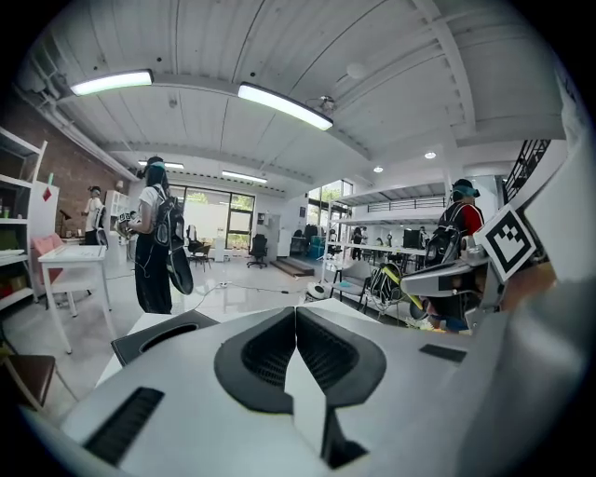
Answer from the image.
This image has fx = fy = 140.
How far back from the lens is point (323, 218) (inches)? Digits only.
219.2
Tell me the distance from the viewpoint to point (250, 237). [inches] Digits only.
195.2
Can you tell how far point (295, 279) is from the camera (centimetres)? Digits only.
347.0
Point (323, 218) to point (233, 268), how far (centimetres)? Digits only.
380.9
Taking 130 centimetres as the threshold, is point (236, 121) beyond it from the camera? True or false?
True
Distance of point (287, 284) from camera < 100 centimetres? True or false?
False
